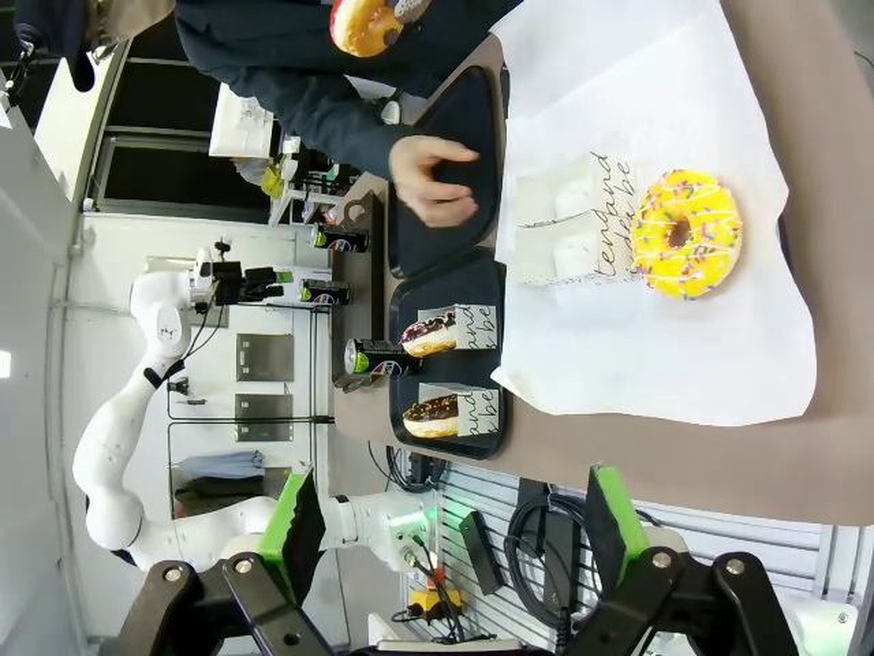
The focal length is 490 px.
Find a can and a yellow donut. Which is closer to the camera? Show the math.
Can: at (332, 238), depth ~ 96.5 cm
Yellow donut: at (687, 228), depth ~ 31.6 cm
Depths: 31.6 < 96.5
Closer: yellow donut
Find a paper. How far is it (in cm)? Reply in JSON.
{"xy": [630, 81], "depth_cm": 38.5}
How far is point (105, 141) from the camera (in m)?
3.960
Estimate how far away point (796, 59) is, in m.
0.247
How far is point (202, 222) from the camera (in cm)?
440.6
